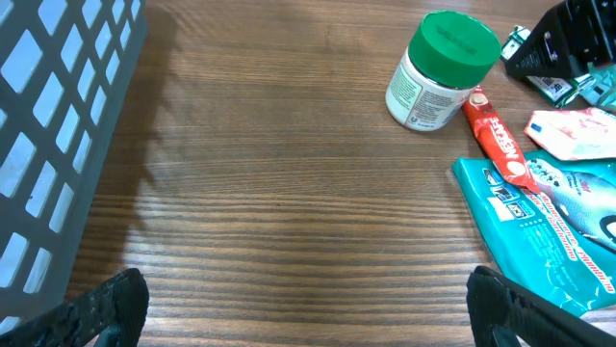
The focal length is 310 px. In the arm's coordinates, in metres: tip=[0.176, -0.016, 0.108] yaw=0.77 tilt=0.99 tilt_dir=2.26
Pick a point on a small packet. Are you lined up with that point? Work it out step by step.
Small packet: pixel (493, 135)
Spot straight below the gripper: (283, 321)
Error right in the picture ≈ 0.186 m
Error up in the picture ≈ 0.157 m
Picture right, in the arm's axes = (cos(yaw), sin(yaw)) = (cos(0.77), sin(0.77)) = (0.718, 0.696)
Picture up, in the arm's axes = (-sin(yaw), cos(yaw)) = (-0.696, 0.718)
Move = error right × picture right + error up × picture up = 0.186 × (0.718, 0.696) + 0.157 × (-0.696, 0.718) = (0.024, 0.242) m
Target = tip + move = (0.176, -0.016) + (0.024, 0.242) = (0.200, 0.226) m
Length of the move = √(0.024² + 0.242²) = 0.243 m
Lined up (within 0.02 m)? 0.243 ≥ 0.02, so no
